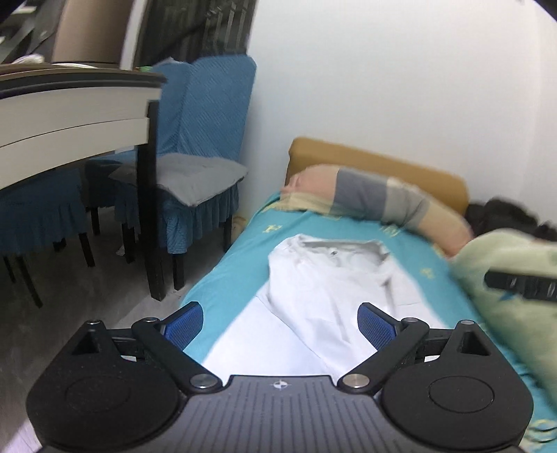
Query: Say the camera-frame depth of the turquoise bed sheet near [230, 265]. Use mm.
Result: The turquoise bed sheet near [230, 265] sits 473 millimeters from the camera.
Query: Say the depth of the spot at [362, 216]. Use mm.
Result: The spot at [362, 216] sits 745 millimeters from the camera.
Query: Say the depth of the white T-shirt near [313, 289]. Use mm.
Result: The white T-shirt near [313, 289] sits 401 millimeters from the camera.
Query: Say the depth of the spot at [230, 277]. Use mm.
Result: The spot at [230, 277] sits 437 millimeters from the camera.
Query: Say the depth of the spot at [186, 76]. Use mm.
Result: The spot at [186, 76] sits 1002 millimeters from the camera.
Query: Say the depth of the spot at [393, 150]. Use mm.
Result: The spot at [393, 150] sits 1037 millimeters from the camera.
